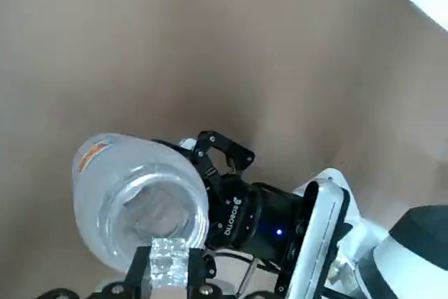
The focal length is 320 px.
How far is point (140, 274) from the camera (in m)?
0.12
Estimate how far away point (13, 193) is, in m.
0.36
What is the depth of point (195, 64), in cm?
42.0
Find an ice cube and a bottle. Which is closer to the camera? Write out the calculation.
Ice cube: pixel (167, 256), depth ≈ 14.9 cm
Bottle: pixel (139, 210), depth ≈ 18.5 cm
Compare the depths: 14.9 < 18.5
Closer: ice cube
